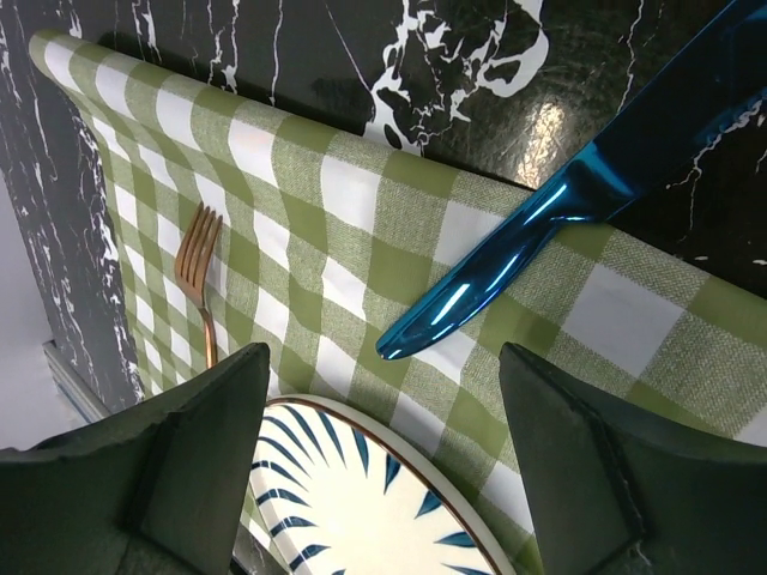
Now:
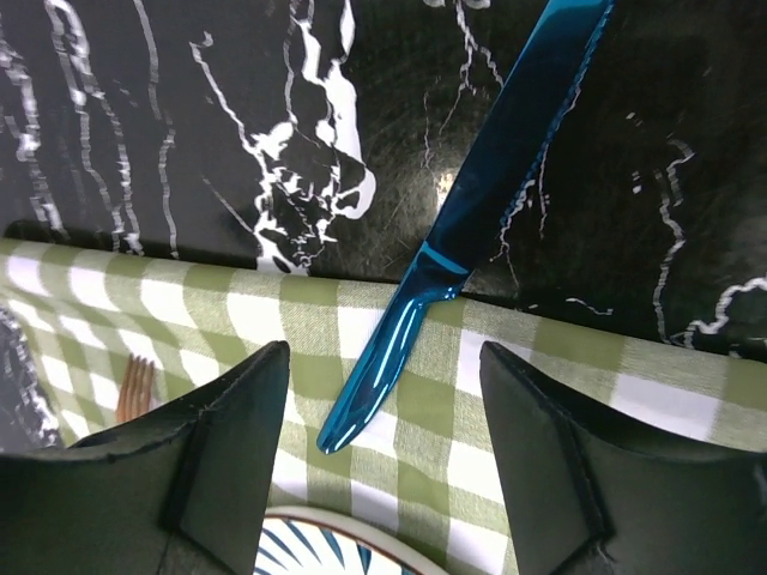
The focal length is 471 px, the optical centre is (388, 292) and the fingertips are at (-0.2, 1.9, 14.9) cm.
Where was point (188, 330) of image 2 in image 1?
[269, 188]
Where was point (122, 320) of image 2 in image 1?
[201, 162]
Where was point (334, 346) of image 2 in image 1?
[430, 246]
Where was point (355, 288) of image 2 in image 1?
[476, 183]
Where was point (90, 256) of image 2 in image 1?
[180, 82]
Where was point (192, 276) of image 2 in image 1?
[287, 127]
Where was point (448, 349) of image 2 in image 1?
[569, 282]
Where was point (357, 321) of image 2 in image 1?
[467, 223]
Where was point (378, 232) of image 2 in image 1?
[526, 121]
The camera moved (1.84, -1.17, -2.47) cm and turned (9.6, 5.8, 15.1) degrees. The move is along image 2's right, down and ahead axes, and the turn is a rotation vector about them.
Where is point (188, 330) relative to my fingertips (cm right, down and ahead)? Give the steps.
Match in image 1: (269, 188)
Lens distortion: small
Without the rotation = (269, 188) rotated by (-9.6, -5.8, -15.1) degrees = (206, 307)
Disparity in y = 307 − 330 = -23 px
Pixels from centre = 307 − 292 = 15 px
Depth = (focal length × move down − pixels from centre × move ahead) / disparity = (471 × (-1.17) − 15 × (-2.47)) / (-23) = (-551.07 − (-37.05)) / (-23) = -514.02 / (-23) = 22.3 cm
Right of the camera = (x − centre x) × depth / focal length = (188 − 388) × 22.3 / 471 = -9.5 cm
Down from the camera = (y − centre y) × depth / focal length = (330 − 292) × 22.3 / 471 = 1.8 cm
Offset = (right, down, depth) − fingertips = (-9.5, 1.8, 22.3) − (-0.2, 1.9, 14.9) = (-9.3, -0.1, 7.4) cm
Would the fingertips close on that exact spot? no
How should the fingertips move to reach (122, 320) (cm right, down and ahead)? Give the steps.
Match in image 1: (201, 162)
Lens distortion: small
Without the rotation = (201, 162) rotated by (-9.6, -5.8, -15.1) degrees = (131, 299)
Disparity in y = 299 − 320 = -21 px
Pixels from centre = 299 − 292 = 7 px
Depth = (focal length × move down − pixels from centre × move ahead) / disparity = (471 × (-1.17) − 7 × (-2.47)) / (-21) = (-551.07 − (-17.29)) / (-21) = -533.78 / (-21) = 25.4 cm
Right of the camera ≈ -14.5 cm
Down from the camera ≈ 1.5 cm
Offset = (right, down, depth) − fingertips = (-14.5, 1.5, 25.4) − (-0.2, 1.9, 14.9) = (-14.3, -0.4, 10.5) cm
Would the fingertips close on that exact spot? no
